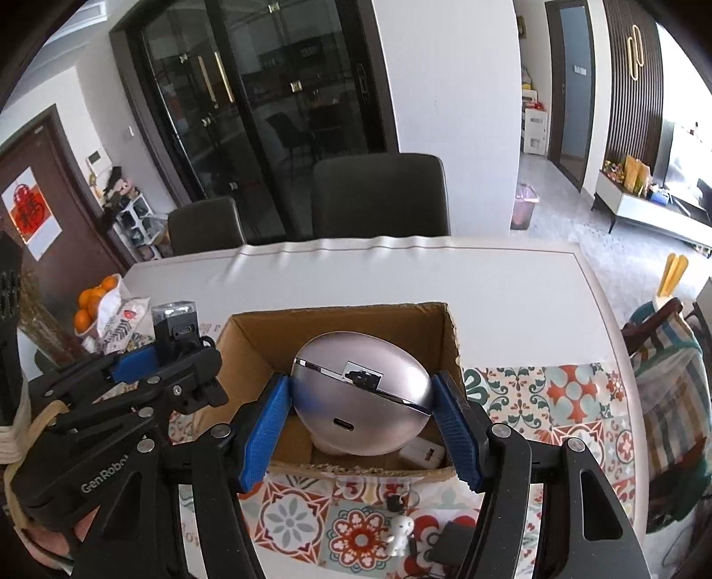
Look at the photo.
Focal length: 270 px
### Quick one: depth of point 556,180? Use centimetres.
Its depth is about 208.4 centimetres.

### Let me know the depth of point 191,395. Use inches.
Approximately 5.6 inches.

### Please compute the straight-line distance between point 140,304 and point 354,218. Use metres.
About 0.646 metres apart.

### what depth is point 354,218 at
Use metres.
About 0.730 metres.

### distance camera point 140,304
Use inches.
Close to 22.4 inches.

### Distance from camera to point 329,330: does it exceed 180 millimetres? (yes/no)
Yes.

